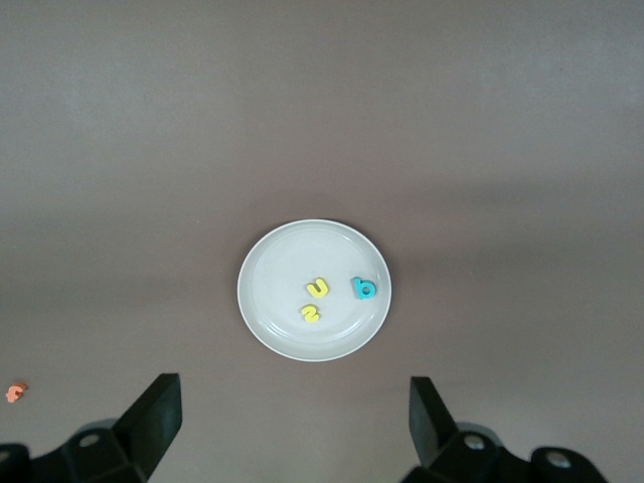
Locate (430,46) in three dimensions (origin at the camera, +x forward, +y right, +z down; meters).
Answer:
(0.444, 0.121, -0.226)

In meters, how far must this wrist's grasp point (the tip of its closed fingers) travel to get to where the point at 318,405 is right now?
0.452

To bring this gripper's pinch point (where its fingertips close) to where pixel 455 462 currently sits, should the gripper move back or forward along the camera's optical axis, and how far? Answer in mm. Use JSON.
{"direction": "back", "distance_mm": 67}

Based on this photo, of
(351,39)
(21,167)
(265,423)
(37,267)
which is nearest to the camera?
(351,39)

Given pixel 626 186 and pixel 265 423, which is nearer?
pixel 626 186

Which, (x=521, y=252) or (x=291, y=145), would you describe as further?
(x=521, y=252)

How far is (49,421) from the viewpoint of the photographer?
1.902 feet

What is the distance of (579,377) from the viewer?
1.867 ft

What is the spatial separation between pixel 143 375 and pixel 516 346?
1.771 ft

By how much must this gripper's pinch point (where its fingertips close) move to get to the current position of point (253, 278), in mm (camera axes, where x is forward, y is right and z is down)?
(345, -82, -14)

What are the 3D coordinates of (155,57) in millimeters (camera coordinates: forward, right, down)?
(444, -194, -213)

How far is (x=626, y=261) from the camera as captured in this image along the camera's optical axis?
0.520 meters

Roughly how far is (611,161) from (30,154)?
71.9 centimetres

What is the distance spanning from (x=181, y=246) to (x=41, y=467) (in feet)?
1.392

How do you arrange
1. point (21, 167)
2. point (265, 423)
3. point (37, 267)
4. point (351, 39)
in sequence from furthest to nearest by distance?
point (265, 423)
point (37, 267)
point (21, 167)
point (351, 39)

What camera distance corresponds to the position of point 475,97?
0.460m

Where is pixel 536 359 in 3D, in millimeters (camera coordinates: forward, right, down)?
(560, 308, 169)

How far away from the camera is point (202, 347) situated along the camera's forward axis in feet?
1.801

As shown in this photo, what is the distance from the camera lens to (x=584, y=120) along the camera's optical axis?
1.538 ft

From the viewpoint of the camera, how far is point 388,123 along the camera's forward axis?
0.468m

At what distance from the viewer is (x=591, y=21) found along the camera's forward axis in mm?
439

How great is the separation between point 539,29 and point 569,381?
482 mm

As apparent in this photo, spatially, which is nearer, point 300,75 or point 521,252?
point 300,75

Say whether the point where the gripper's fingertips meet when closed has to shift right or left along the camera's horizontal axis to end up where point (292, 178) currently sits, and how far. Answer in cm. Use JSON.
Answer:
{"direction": "left", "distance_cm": 2.9}

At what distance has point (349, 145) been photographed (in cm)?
47.4

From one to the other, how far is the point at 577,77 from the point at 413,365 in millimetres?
423

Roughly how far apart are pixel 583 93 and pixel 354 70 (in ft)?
0.902
